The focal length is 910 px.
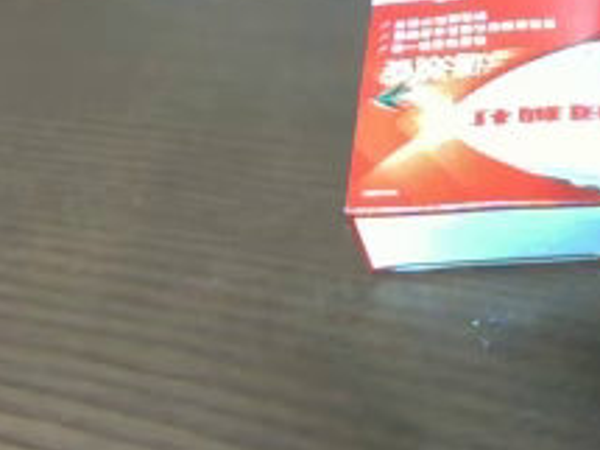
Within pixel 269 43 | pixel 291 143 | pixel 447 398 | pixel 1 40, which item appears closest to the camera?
pixel 447 398

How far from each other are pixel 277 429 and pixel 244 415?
10 millimetres

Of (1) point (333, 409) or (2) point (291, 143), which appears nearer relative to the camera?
(1) point (333, 409)

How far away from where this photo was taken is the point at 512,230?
0.739 feet

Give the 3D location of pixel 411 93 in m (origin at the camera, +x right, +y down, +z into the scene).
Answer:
(0.030, -0.035, 0.245)

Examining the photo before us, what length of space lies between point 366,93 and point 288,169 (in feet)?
0.141

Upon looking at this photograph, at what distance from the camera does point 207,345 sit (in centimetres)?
25.3

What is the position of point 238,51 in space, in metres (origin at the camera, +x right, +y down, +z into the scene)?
(-0.019, -0.059, 0.322)

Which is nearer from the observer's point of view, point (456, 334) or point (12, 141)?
point (456, 334)

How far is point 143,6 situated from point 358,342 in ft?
0.560

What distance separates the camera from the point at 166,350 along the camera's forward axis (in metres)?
0.255

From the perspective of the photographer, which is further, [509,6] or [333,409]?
[509,6]

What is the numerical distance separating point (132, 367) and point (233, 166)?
0.069 meters

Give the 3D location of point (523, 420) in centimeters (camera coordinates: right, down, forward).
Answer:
(5.3, 4.7, 21.2)

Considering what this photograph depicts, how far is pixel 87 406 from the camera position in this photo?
252 millimetres

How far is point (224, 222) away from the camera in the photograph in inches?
10.91

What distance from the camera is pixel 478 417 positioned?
8.52 inches

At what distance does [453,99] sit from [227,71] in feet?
0.332

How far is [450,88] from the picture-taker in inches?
9.55

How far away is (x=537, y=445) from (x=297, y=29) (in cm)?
17.3

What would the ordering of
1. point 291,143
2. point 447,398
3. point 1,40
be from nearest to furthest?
1. point 447,398
2. point 291,143
3. point 1,40

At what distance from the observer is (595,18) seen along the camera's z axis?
244 millimetres

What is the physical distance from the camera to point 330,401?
0.760 ft
